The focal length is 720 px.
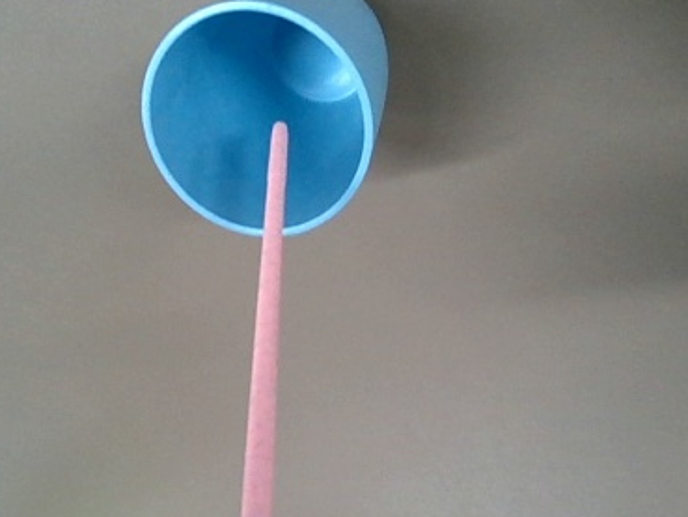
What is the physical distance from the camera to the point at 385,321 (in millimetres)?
391

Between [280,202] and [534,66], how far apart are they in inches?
5.78

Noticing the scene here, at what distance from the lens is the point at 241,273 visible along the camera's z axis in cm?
39.3

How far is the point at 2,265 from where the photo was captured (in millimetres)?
420

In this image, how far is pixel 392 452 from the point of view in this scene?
0.438 m

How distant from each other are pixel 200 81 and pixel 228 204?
47 millimetres

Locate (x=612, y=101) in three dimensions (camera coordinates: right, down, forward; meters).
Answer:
(0.112, -0.065, 0.314)

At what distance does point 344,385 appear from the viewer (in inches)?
16.48

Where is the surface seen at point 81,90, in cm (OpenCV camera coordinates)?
(-12.9, -8.2, 35.7)

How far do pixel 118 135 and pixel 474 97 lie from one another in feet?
0.572

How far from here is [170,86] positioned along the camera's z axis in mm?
250

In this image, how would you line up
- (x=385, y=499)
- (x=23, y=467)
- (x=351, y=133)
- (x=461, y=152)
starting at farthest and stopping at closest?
(x=23, y=467)
(x=385, y=499)
(x=461, y=152)
(x=351, y=133)

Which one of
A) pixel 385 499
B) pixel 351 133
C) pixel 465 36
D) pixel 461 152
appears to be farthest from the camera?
pixel 385 499

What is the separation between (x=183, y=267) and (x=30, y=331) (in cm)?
12.5

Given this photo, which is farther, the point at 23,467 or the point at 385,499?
the point at 23,467

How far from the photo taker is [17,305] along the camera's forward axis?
0.433 meters

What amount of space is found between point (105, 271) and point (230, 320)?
7.7cm

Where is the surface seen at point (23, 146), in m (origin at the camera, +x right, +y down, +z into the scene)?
(-0.169, -0.059, 0.378)

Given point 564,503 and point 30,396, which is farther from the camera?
point 30,396

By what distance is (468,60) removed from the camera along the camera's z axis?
12.48 inches

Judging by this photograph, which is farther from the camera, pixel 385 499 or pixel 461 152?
pixel 385 499

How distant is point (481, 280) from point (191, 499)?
0.273 meters

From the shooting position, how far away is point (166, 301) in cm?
41.2
